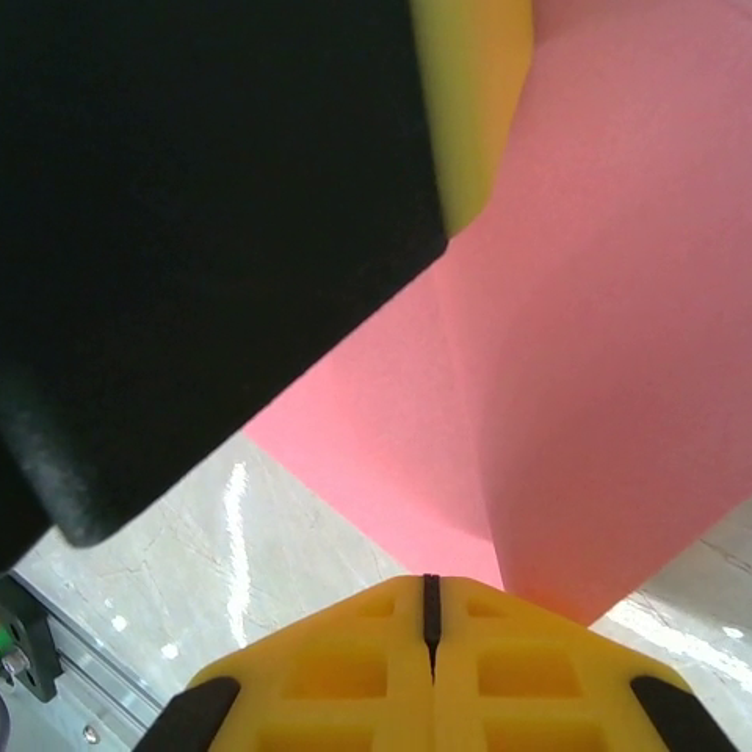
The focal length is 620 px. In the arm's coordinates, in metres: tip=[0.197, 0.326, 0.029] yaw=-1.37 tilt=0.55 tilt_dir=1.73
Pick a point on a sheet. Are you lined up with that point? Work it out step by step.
Sheet: at (650, 314)
Spot straight below the gripper: (489, 539)
Error right in the picture ~ 0.021 m
Error up in the picture ~ 0.045 m
Picture right, in the arm's axes = (cos(yaw), sin(yaw)) = (cos(-1.37), sin(-1.37)) = (0.199, -0.980)
Picture up, in the arm's axes = (-sin(yaw), cos(yaw)) = (0.980, 0.199)
Move = error right * picture right + error up * picture up = 0.021 * (0.199, -0.980) + 0.045 * (0.980, 0.199) = (0.048, -0.012) m
Goal = tip + move = (0.197, 0.326) + (0.048, -0.012) = (0.245, 0.314) m
Length of the move = sqrt(0.048**2 + (-0.012)**2) = 0.049 m
Lined up (within 0.02 m)? 0.049 >= 0.02, so no
